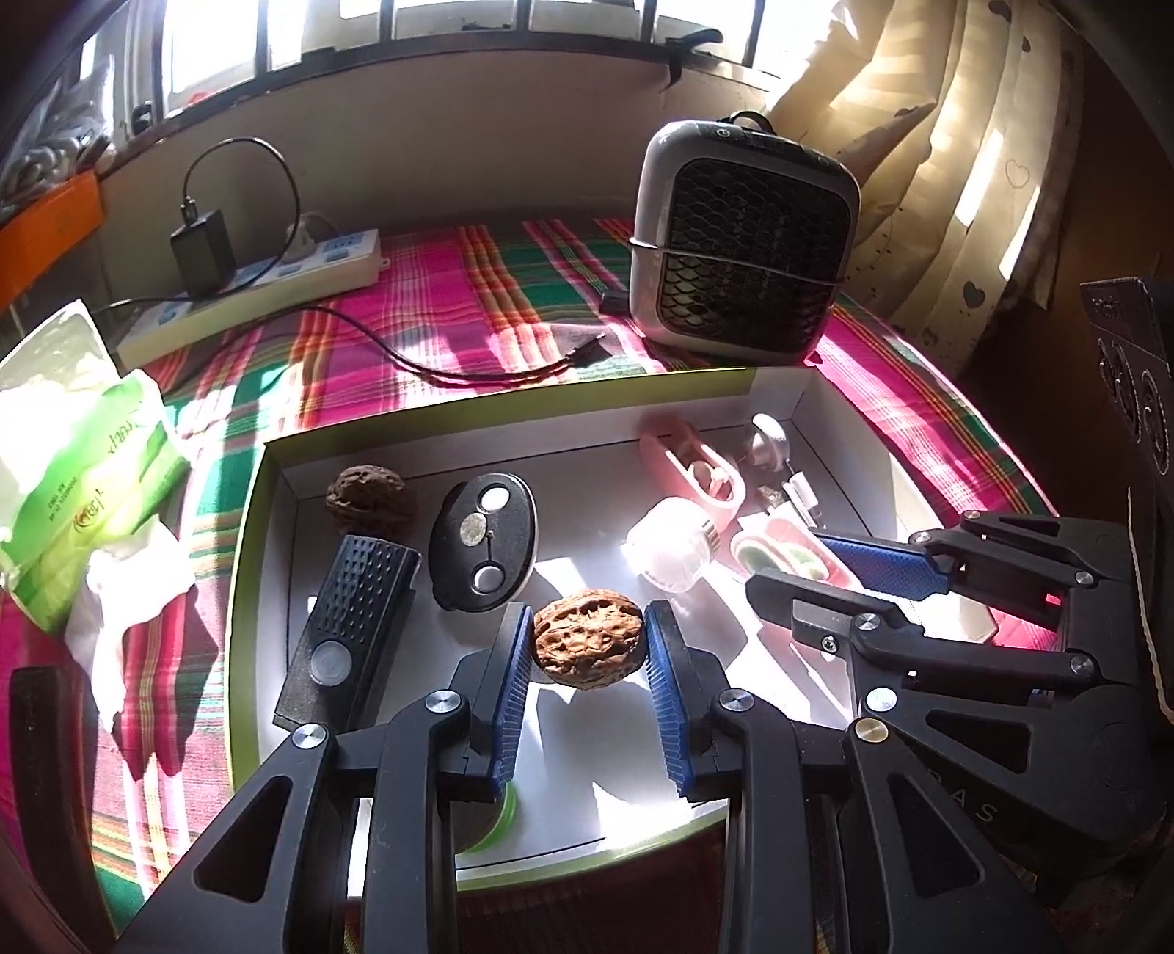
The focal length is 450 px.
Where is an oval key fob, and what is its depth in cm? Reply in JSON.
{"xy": [485, 540], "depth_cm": 13.7}
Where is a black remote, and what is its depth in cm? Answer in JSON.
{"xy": [353, 632], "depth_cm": 11.0}
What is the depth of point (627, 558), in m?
0.16
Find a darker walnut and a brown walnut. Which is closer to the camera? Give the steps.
Darker walnut: at (371, 500), depth ≈ 13.5 cm
Brown walnut: at (588, 646), depth ≈ 10.4 cm
Comparison: 10.4 < 13.5
Closer: brown walnut
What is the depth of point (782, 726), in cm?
6.9
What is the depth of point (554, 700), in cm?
12.6
